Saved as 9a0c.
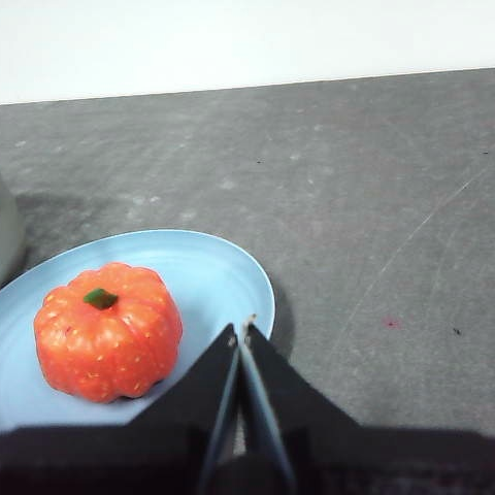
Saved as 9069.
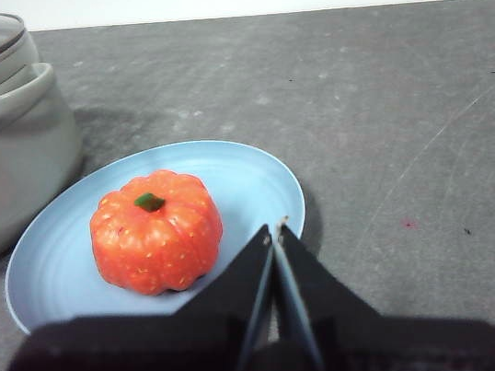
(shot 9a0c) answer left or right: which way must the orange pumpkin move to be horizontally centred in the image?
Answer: right
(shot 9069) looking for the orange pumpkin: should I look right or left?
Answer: left
